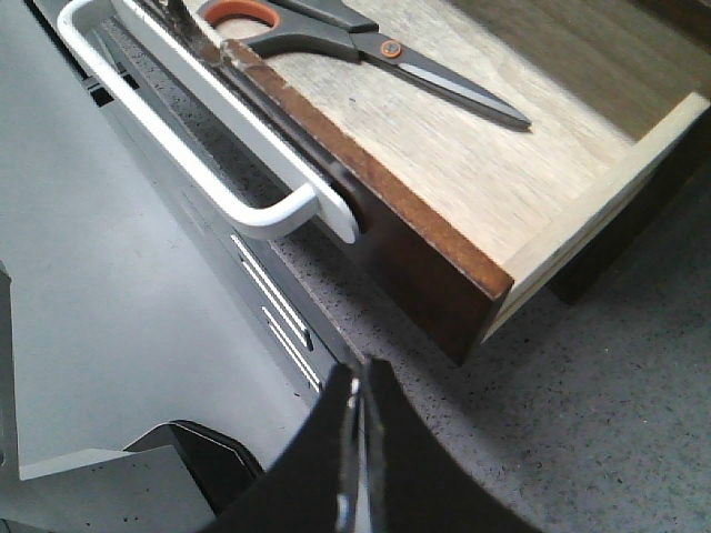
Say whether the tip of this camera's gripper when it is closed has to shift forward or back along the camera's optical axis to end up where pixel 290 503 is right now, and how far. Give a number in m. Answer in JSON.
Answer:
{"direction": "back", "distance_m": 0.050}

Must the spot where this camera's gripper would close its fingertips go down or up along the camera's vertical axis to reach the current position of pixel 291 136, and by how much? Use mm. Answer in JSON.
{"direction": "up", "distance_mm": 76}

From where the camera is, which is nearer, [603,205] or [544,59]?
[603,205]

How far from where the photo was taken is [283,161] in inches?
8.31

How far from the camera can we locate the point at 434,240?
0.533 ft

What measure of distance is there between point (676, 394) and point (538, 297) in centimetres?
9.4

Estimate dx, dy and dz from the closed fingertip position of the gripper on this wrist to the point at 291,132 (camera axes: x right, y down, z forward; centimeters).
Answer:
(-2.5, -7.6, 8.1)

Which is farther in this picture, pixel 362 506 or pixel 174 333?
pixel 174 333

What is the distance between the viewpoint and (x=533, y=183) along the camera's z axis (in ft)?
0.817

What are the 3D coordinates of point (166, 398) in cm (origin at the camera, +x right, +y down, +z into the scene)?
(-40.2, 29.7, 113.5)

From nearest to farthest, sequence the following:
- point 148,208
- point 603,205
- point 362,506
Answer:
point 362,506 → point 603,205 → point 148,208

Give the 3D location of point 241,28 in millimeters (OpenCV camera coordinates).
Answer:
(-65, -126, 303)

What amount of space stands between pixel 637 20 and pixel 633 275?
0.518 feet

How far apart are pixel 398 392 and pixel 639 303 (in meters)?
0.304

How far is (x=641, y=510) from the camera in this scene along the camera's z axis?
0.293 metres

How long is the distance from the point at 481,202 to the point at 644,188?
0.232ft

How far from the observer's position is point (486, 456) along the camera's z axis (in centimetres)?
30.7

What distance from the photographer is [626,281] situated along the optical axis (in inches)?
14.01

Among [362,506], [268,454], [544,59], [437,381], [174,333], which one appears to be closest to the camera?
[362,506]

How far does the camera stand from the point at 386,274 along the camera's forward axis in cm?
21.6

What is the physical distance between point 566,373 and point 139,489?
632 mm

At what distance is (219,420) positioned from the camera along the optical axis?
3.653ft

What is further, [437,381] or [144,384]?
[144,384]

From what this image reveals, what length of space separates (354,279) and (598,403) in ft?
0.534

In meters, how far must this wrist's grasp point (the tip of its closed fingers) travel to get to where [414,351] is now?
0.222

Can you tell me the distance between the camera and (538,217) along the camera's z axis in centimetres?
24.1

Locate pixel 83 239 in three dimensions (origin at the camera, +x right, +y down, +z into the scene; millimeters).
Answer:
(-661, -37, 1313)
